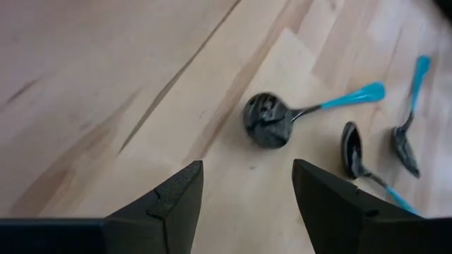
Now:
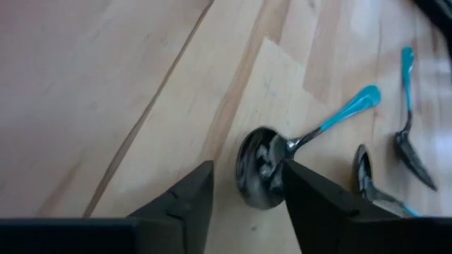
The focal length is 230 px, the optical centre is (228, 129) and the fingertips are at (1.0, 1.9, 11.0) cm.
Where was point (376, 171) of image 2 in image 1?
[366, 153]
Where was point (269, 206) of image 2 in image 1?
[269, 146]
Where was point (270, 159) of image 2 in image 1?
[272, 111]
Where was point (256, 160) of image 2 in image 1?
[261, 108]
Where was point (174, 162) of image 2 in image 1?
[198, 109]
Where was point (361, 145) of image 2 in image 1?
[351, 122]
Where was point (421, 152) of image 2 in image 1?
[416, 149]
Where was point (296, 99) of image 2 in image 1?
[304, 80]
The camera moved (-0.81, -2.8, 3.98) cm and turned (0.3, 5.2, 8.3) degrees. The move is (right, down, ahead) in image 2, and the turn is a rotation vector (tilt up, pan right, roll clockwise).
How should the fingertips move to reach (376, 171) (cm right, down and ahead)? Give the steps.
In image 1: (366, 153)
Lens distortion: small
With the camera's turn undone = (366, 153) rotated by (-0.3, -5.2, -8.3) degrees = (341, 135)
Shift in y = 135 − 171 = -36 px
Pixels from centre = 135 − 129 = 6 px
Depth = (focal length × move down − pixels from centre × move ahead) / shift = (230 × (-2.8) − 6 × 3.98) / (-36) = (-644 − 23.88) / (-36) = -667.88 / (-36) = 18.6 cm
Right of the camera ≈ 12.1 cm
Down from the camera ≈ 3.5 cm
From the fingertips = (right, down, depth) − fingertips = (12.1, 3.5, 18.6) − (1.0, 1.9, 11.0) = (11.1, 1.6, 7.6) cm
Would closing now pinch that exact spot? no
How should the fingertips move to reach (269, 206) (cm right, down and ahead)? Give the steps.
In image 1: (269, 146)
Lens distortion: small
With the camera's turn undone = (269, 146) rotated by (-0.3, -5.2, -8.3) degrees = (250, 142)
Shift in y = 142 − 206 = -64 px
Pixels from centre = 142 − 129 = 13 px
Depth = (focal length × move down − pixels from centre × move ahead) / shift = (230 × (-2.8) − 13 × 3.98) / (-64) = (-644 − 51.74) / (-64) = -695.74 / (-64) = 10.9 cm
Right of the camera = (x − centre x) × depth / focal length = (269 − 228) × 10.9 / 230 = 1.9 cm
Down from the camera = (y − centre y) × depth / focal length = (206 − 129) × 10.9 / 230 = 3.6 cm
From the fingertips = (right, down, depth) − fingertips = (1.9, 3.6, 10.9) − (1.0, 1.9, 11.0) = (0.9, 1.7, -0.1) cm
Would closing now pinch that exact spot? maybe
